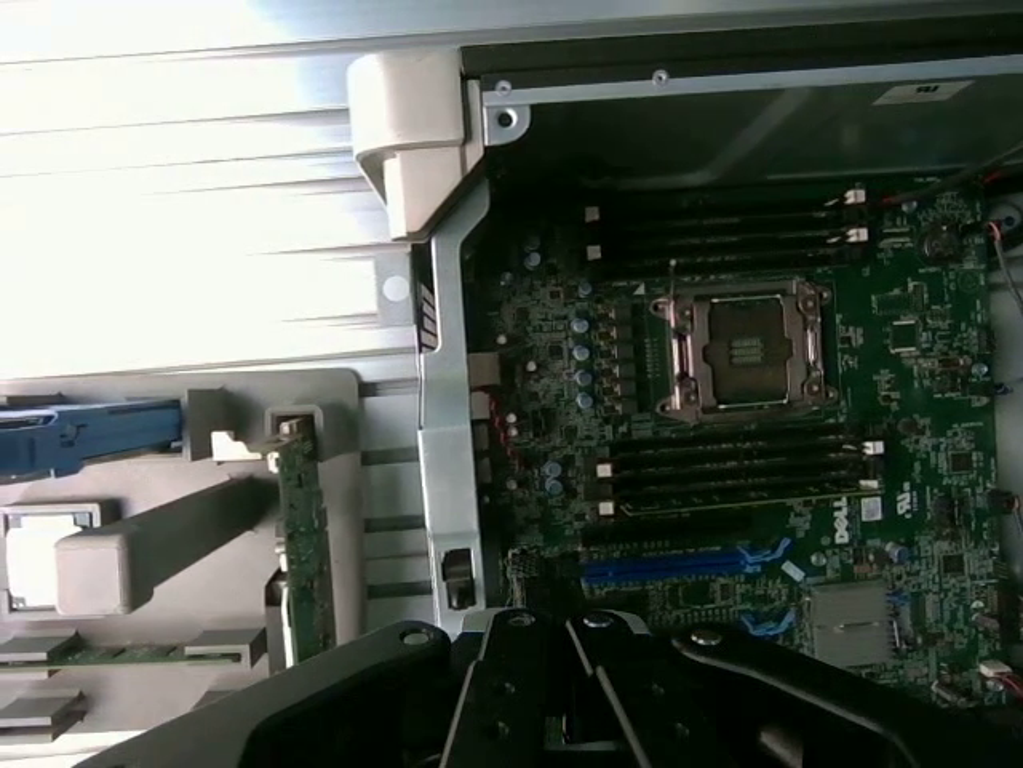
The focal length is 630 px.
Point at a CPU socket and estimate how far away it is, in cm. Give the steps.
Location: (747, 360)
Opposite edges: (670, 356), (820, 346)
Size in pixels = √((820 − 670)² + (356 − 346)²) = 150 px
Actual size ≈ 8.4 cm
Depth = focal length × actual size / size in pixels = 630 × 8.4 / 150 = 35.3 cm
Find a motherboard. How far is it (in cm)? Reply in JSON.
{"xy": [732, 388], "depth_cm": 34.7}
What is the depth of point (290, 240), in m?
0.364
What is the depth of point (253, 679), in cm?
36.4
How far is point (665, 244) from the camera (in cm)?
34.3
